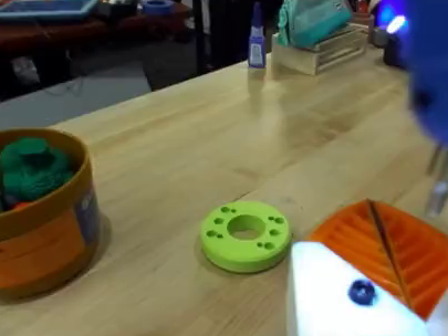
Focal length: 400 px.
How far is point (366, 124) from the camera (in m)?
0.62
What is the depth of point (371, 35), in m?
0.91
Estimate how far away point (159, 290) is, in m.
0.36
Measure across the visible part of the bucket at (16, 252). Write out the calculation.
Actual size ≈ 15.5 cm
Edges: (10, 130), (10, 298)
Apparent size = 298 − 130 = 168 px
